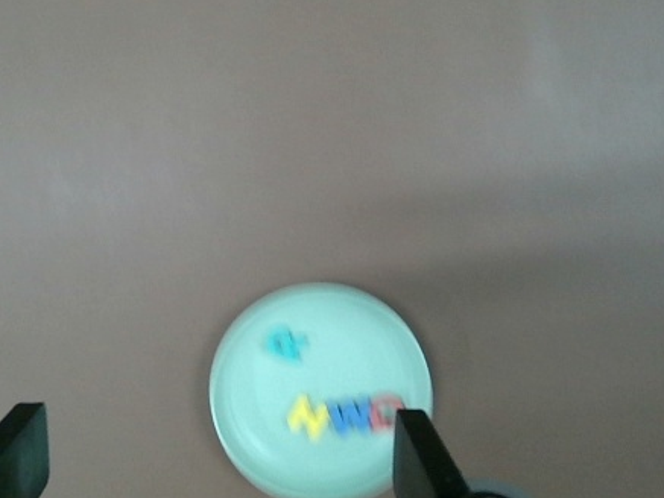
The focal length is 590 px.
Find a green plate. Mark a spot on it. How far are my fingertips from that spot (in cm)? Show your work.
Where the fingertips would meet: at (223, 438), depth ≈ 16.4 cm
Green plate: at (271, 454), depth ≈ 55.4 cm
Forward = object depth − fingertip depth = 55.4 − 16.4 = 39.0 cm
Right of the fingertips ≈ 2.1 cm
Down from the fingertips ≈ 16.3 cm
Total distance = √(forward² + right² + down²) = √(39.0² + 2.1² + 16.3²) = 42.3 cm
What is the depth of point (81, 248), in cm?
55.6
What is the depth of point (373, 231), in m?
0.551
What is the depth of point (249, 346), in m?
0.551
